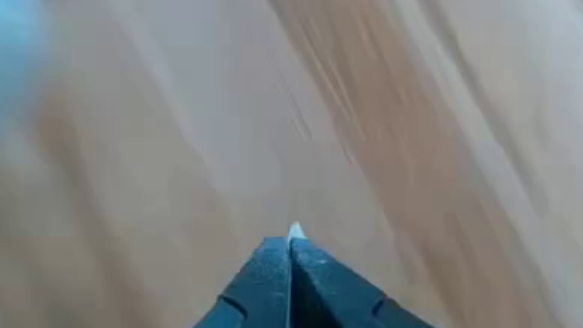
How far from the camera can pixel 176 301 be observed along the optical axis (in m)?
0.148

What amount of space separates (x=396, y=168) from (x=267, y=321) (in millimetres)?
101

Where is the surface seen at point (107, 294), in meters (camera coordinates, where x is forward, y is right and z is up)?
(0.146, -0.057, -0.041)

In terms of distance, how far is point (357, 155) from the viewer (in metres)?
0.158

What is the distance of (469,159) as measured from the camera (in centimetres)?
16.2

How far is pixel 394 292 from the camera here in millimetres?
155

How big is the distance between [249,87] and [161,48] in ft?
0.103

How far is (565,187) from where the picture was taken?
6.46 inches

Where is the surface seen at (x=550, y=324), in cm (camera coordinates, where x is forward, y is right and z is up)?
(15.9, 8.1, -5.1)

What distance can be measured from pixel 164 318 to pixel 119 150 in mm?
54

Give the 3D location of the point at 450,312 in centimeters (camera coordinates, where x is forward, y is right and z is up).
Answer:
(15.6, 4.9, -4.7)

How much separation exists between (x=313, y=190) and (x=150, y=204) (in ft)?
0.170

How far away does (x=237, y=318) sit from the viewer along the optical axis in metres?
0.068

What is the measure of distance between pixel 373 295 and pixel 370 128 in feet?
0.292

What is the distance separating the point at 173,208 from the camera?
15.1cm

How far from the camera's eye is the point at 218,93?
0.156 meters

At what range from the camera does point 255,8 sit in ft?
0.525

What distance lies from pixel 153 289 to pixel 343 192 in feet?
0.220
